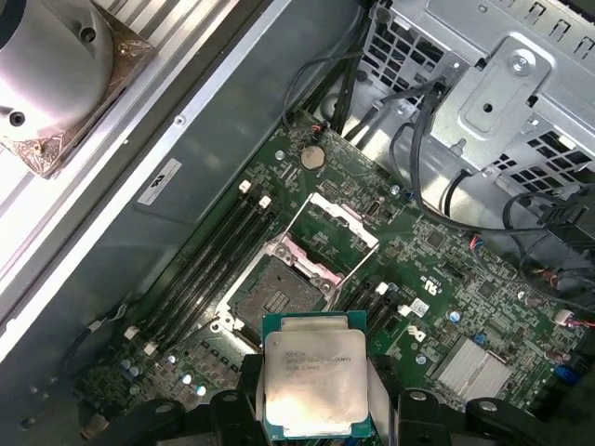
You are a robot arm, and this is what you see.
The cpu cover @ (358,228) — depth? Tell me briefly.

The distance from the camera to the cpu cover @ (358,228) is 30.6 centimeters.

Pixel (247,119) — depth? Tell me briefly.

The distance from the camera to pixel (247,119) is 24.9 centimeters.

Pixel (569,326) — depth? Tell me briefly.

The distance from the camera to pixel (569,326) is 29.8 centimeters.

